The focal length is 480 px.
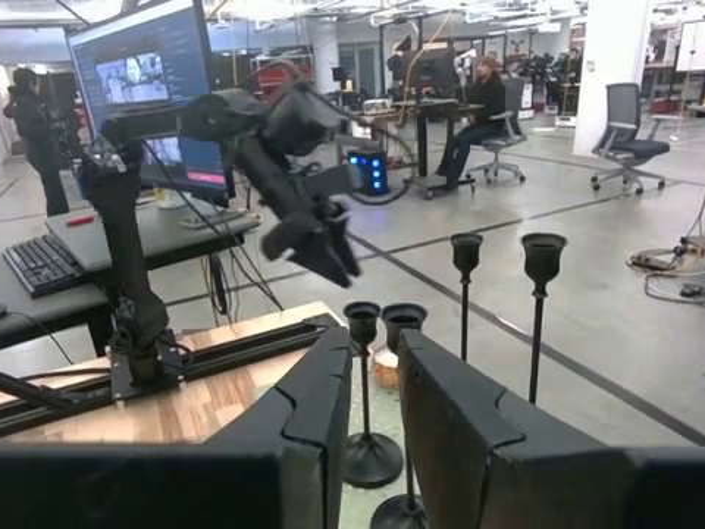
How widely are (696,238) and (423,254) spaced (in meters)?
1.871

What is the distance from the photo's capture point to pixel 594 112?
5.432 meters

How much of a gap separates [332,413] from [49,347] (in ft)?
3.894

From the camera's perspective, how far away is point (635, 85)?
15.783 feet

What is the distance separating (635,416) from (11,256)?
2.317 metres

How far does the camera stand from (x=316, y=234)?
0.518 m

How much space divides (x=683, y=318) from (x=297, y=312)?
8.401 feet

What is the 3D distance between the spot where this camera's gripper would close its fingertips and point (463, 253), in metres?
0.336

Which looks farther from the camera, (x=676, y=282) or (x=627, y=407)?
(x=676, y=282)

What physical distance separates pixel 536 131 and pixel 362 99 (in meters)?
2.297

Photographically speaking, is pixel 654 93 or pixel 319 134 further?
pixel 654 93

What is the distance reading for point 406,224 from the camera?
4334 mm

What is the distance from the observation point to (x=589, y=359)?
238.5cm

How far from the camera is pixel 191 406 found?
78.7cm

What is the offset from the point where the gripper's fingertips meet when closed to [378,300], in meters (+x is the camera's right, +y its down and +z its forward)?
(0.152, 0.206, 2.896)

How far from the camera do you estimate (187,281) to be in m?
3.318

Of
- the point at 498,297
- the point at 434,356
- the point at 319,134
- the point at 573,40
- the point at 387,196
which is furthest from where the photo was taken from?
the point at 573,40

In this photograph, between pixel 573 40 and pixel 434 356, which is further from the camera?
pixel 573 40

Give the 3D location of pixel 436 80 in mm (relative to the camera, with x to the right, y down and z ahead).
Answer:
(826, -1816, 4744)

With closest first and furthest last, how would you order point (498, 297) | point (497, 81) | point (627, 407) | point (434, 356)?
1. point (434, 356)
2. point (627, 407)
3. point (498, 297)
4. point (497, 81)

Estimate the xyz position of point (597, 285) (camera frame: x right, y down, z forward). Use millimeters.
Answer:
(1554, 136, 3108)

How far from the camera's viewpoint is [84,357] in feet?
3.516

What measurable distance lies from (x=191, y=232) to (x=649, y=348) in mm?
2325

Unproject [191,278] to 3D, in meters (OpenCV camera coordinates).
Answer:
(-1.156, 0.100, 3.369)

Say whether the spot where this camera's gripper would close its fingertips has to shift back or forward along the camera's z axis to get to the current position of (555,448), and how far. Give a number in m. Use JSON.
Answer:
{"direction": "back", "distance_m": 0.050}

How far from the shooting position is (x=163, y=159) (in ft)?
3.811

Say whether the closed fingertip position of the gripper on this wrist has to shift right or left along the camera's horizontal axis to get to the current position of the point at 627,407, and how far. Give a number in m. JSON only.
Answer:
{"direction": "right", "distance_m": 1.151}
